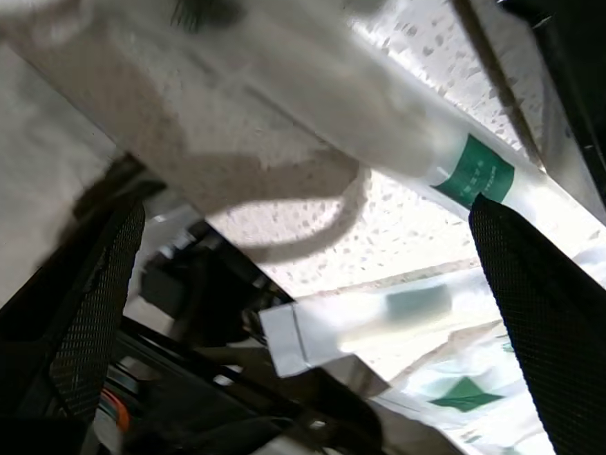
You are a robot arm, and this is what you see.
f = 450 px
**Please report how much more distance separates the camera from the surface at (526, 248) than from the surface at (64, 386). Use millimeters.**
32

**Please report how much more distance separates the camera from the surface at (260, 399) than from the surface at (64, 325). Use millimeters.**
287

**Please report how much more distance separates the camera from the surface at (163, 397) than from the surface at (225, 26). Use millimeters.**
192

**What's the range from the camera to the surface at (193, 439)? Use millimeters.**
376

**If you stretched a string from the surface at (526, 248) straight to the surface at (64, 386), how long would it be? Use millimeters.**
104

